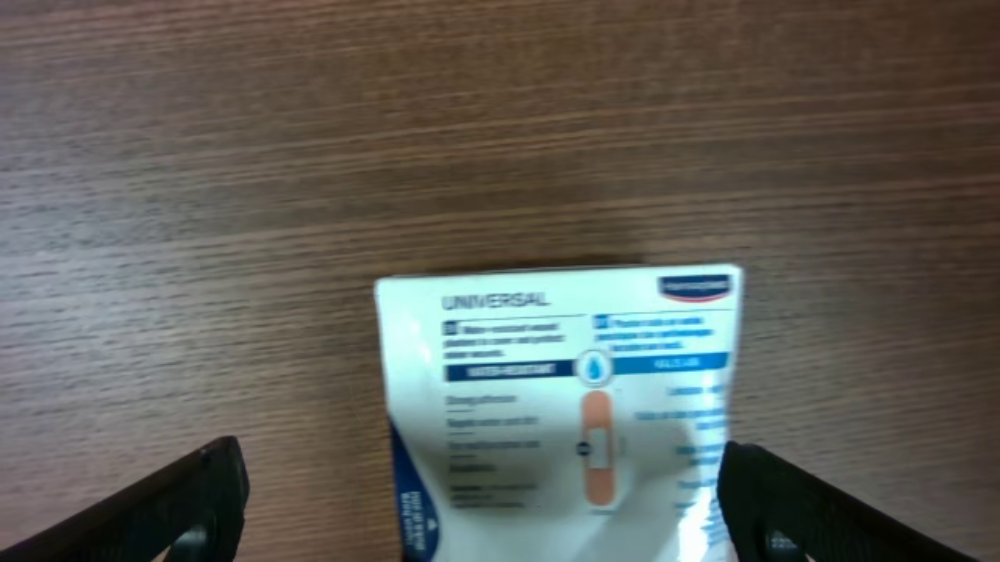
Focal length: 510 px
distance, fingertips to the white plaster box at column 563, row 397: 2 centimetres
